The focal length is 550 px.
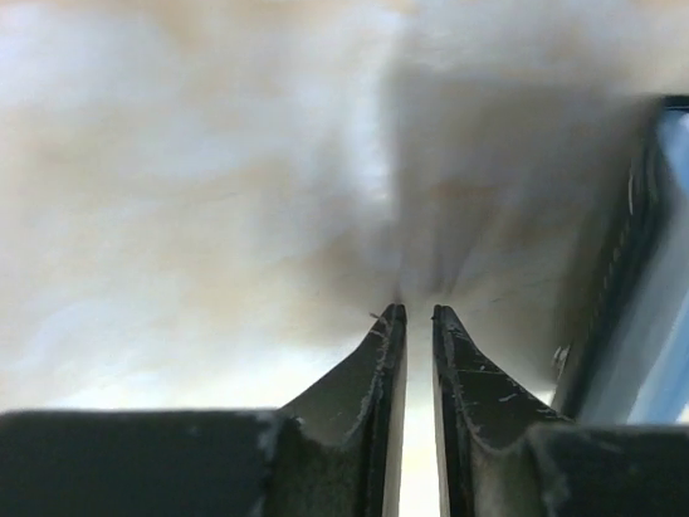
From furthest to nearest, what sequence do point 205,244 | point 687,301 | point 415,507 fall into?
point 415,507 → point 205,244 → point 687,301

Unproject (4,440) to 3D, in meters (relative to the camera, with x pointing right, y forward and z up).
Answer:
(-0.020, 0.036, -0.011)

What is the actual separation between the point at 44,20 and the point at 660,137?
143 mm

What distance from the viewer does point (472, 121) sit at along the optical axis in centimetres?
13.0

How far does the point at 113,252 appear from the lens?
0.416 ft

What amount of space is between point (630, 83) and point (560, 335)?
0.266 feet

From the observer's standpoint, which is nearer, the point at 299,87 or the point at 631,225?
the point at 299,87

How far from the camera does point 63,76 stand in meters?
0.11

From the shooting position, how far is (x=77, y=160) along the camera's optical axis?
116 mm

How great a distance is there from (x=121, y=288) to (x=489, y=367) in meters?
0.09

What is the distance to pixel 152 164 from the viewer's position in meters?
0.12

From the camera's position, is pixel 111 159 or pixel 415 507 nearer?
pixel 111 159

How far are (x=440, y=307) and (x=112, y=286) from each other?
0.269ft

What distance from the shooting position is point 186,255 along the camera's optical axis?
131mm

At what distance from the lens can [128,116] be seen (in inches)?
4.50

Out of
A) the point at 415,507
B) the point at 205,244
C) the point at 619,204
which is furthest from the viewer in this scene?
the point at 415,507

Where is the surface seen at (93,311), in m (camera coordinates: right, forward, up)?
(-0.056, 0.132, -0.012)

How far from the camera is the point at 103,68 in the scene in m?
0.11

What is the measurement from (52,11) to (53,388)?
0.09 m

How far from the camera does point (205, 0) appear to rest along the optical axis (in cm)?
10.7

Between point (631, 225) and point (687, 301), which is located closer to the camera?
point (687, 301)

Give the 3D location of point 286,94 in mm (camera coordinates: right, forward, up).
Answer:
(-12, 118, 35)

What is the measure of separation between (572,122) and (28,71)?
0.12m
